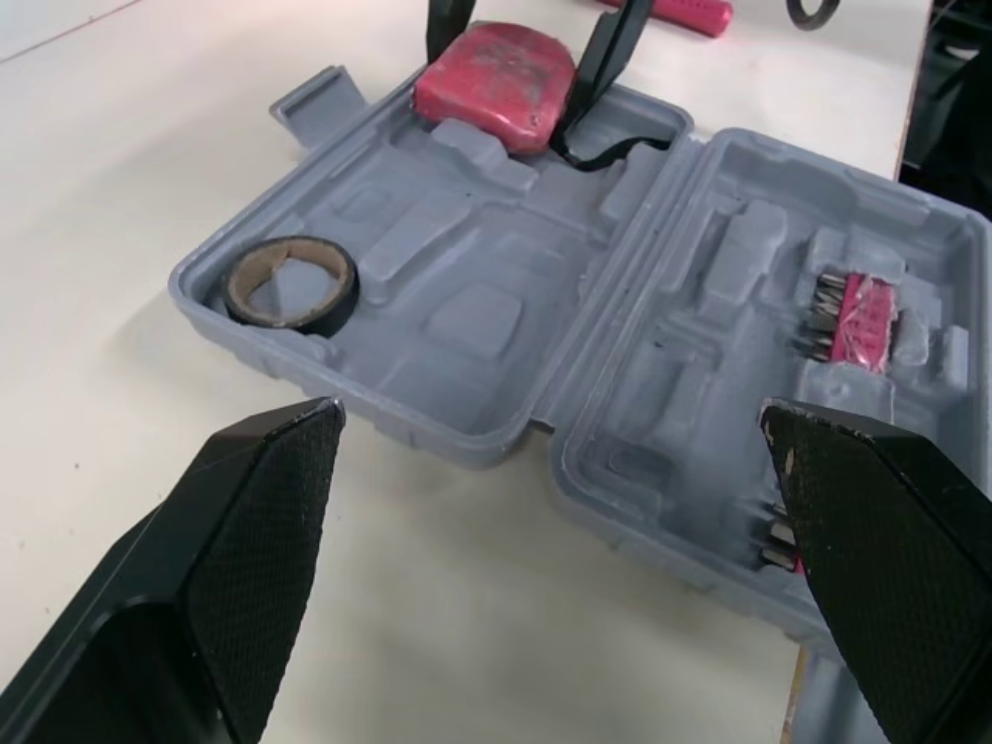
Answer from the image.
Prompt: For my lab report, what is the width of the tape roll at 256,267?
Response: About 4.4 cm

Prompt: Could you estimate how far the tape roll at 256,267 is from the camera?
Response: About 20.8 cm

